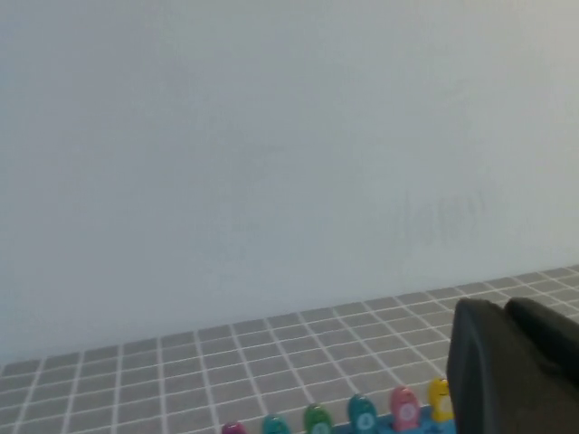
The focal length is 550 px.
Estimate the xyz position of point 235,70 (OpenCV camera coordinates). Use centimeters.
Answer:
(-6.4, -17.5, 63.7)

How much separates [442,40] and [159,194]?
40.0cm

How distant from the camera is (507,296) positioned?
72.9 cm

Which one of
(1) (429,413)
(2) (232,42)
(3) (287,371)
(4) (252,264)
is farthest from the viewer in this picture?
(4) (252,264)

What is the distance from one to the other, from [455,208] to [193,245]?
1.176 feet

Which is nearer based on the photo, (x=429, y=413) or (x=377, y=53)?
(x=429, y=413)

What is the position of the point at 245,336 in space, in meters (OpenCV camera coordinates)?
(-0.055, 0.139, 0.668)

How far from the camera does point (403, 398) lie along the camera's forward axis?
0.467 metres

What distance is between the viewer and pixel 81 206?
2.063 ft

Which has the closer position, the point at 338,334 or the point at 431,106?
the point at 338,334

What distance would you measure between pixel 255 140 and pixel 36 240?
0.898 ft

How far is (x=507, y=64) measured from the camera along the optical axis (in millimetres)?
728

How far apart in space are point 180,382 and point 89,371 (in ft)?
0.400

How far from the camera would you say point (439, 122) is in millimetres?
723

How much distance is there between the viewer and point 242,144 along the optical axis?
66.0cm

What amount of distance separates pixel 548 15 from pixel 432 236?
1.063ft

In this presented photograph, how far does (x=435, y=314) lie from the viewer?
0.682 m

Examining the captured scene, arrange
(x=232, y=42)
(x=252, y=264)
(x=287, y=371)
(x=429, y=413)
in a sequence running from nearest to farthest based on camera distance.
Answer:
(x=429, y=413) < (x=287, y=371) < (x=232, y=42) < (x=252, y=264)

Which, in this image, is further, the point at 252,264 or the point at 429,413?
the point at 252,264

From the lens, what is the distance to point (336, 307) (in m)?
0.732

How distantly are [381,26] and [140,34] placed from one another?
0.928ft

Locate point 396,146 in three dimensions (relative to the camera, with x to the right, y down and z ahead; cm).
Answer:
(13.7, -9.8, 71.5)

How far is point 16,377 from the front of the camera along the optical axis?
626 mm
